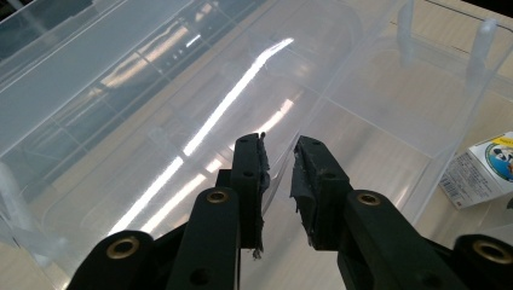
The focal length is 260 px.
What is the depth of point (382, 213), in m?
0.07
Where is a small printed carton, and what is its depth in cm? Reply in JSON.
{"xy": [480, 173], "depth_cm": 22.4}
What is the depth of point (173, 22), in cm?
42.1
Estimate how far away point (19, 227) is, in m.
0.29
